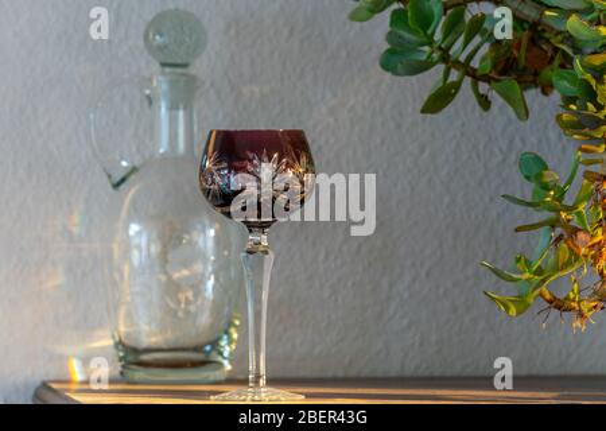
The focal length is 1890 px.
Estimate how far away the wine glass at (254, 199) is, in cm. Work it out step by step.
Edges: (255, 130), (255, 400)
Physical size ≈ 19.8 cm
Size in pixels = 400 - 130 = 270 px
Distance from the camera = focal length · physical size / size in pixels = 1890 · 19.8 / 270 = 138.6 cm
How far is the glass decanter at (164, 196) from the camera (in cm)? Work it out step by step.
Edges: (152, 16), (192, 381)
Physical size ≈ 29.2 cm
Size in pixels = √((192 - 152)² + (381 - 16)²) = 367 px
Distance from the camera = focal length · physical size / size in pixels = 1890 · 29.2 / 367 = 150.4 cm
